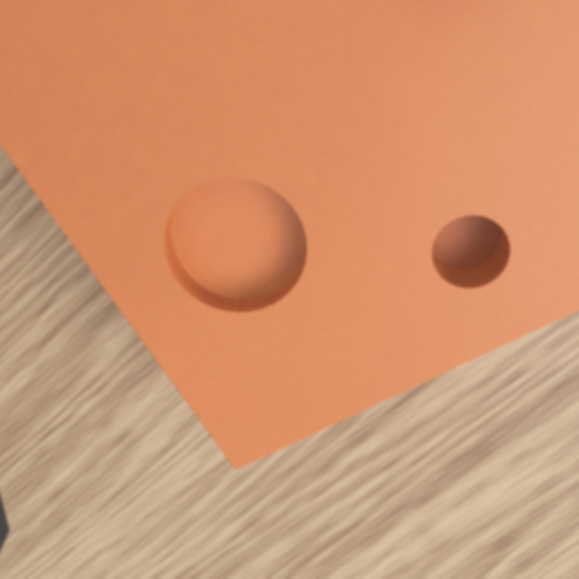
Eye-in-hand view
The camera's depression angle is 66°.
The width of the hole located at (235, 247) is 3.8 cm.
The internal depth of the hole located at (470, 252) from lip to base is 1.5 cm.
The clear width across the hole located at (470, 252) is 2.1 cm.
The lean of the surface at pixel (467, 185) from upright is 90°.
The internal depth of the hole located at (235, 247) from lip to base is 0.9 cm.
